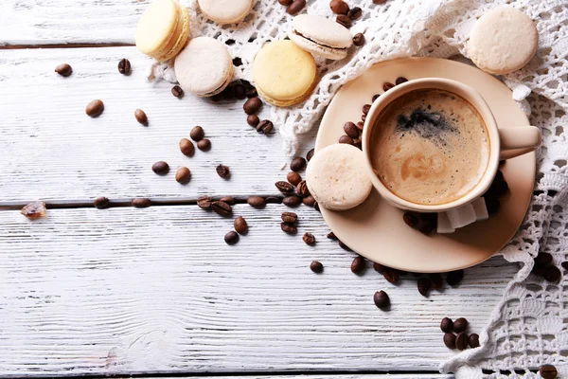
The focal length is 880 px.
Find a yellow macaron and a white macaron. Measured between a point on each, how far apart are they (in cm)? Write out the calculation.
Yellow macaron: at (284, 73), depth ≈ 61.0 cm
White macaron: at (338, 177), depth ≈ 58.4 cm
Offset across the image ≈ 8.1 cm
Depth offset = 61.0 - 58.4 = 2.6 cm
Straight-line distance = √(offset across the image² + depth offset²) = √(8.1² + 2.6²) = 8.5 cm
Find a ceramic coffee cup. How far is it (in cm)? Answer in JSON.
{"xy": [497, 140], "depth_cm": 53.2}
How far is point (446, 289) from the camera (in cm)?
61.9
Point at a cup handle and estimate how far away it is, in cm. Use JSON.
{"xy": [519, 141], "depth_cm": 53.3}
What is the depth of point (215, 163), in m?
0.639
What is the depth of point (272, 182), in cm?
63.5
